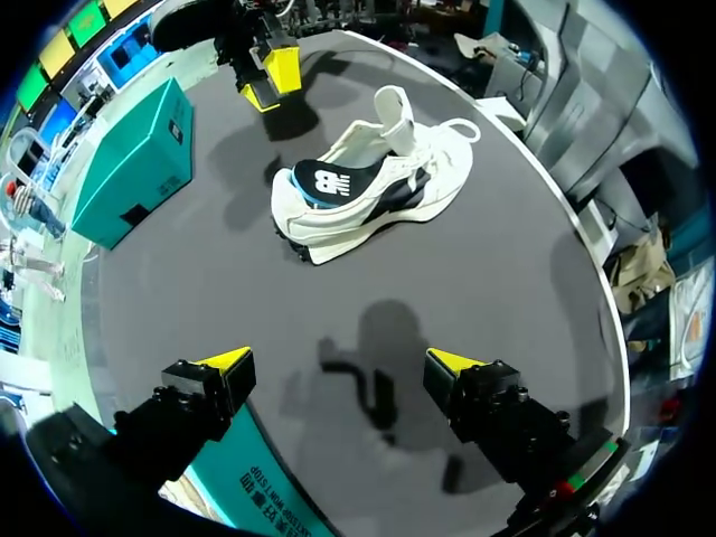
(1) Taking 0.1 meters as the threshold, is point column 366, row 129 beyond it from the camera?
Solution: Yes.
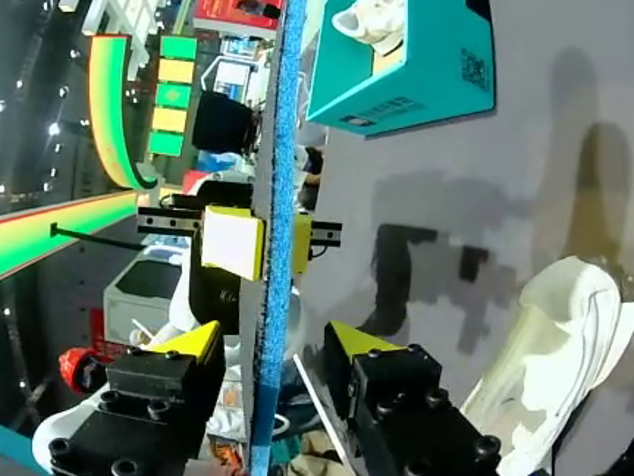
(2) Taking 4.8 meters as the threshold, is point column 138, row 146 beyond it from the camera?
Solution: Yes.
